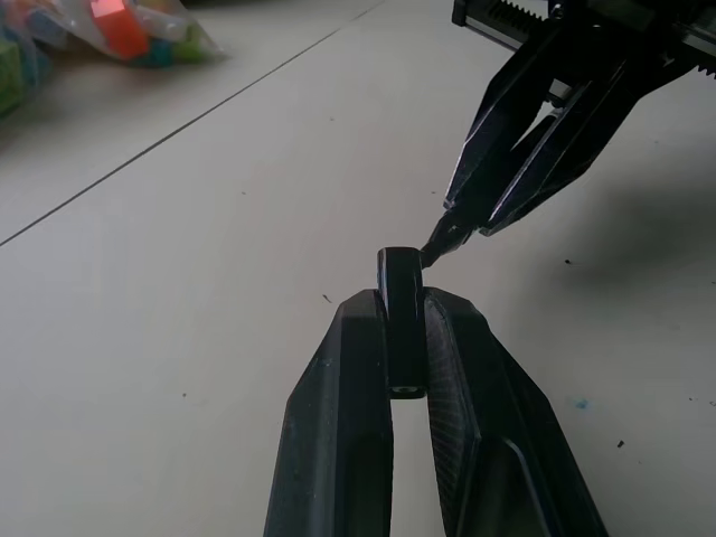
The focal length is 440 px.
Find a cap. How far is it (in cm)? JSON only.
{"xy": [401, 318], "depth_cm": 9.2}
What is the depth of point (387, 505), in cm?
6.1
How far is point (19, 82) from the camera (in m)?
0.224
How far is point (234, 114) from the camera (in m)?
0.230
